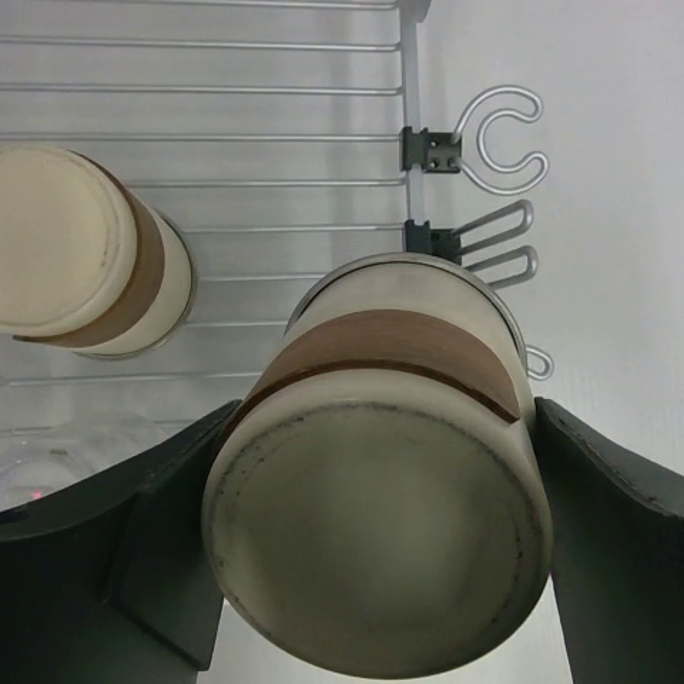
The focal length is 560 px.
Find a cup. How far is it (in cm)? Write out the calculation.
Position in the image: (375, 519)
Endpoints: (206, 494), (530, 447)
Apparent size = sqrt((530 - 206)**2 + (494 - 447)**2) = 327 px
Real size ~ 5.7 cm
Distance from the camera = focal length * real size / apparent size = 560 * 5.7 / 327 = 9.8 cm
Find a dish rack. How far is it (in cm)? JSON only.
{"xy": [261, 120], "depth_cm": 32.2}
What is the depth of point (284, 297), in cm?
31.7
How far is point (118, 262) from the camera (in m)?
0.192
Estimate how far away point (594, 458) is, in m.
0.099
